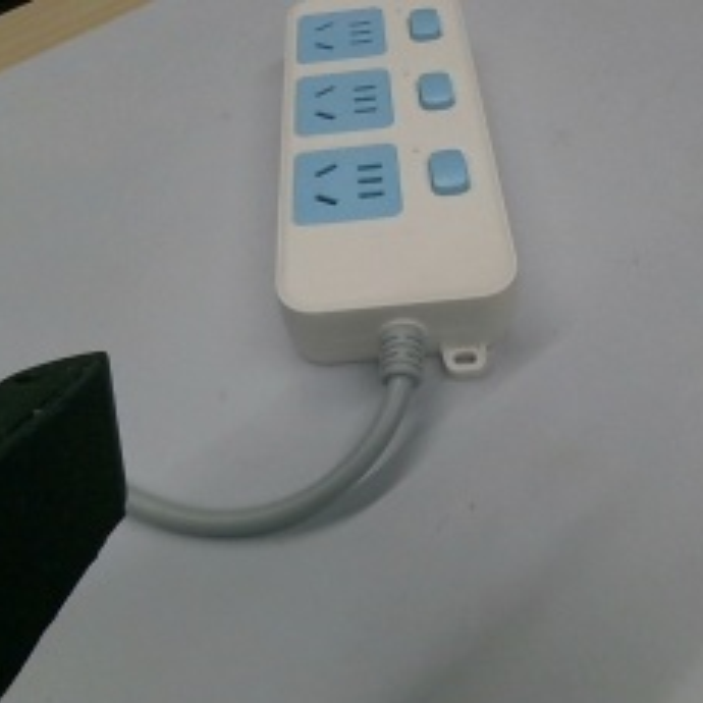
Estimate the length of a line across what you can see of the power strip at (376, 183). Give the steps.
True size ≈ 7.0 cm
Edge pixels: (283, 180), (500, 189)
Size in pixels = √((500 - 283)² + (189 - 180)²) = 217 px
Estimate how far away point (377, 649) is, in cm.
16.4
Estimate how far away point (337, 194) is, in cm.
21.0
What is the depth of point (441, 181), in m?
0.206
